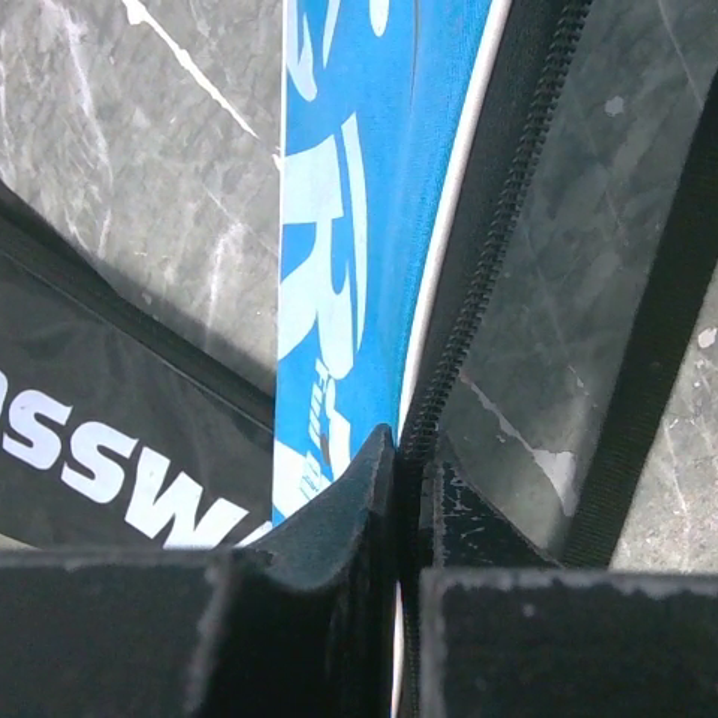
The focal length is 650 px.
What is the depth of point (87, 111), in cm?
31.7
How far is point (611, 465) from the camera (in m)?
0.267
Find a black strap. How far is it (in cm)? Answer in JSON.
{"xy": [712, 148], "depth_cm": 23.5}
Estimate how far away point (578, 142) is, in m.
0.249
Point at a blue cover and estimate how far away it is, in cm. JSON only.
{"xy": [341, 307], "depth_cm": 18.1}
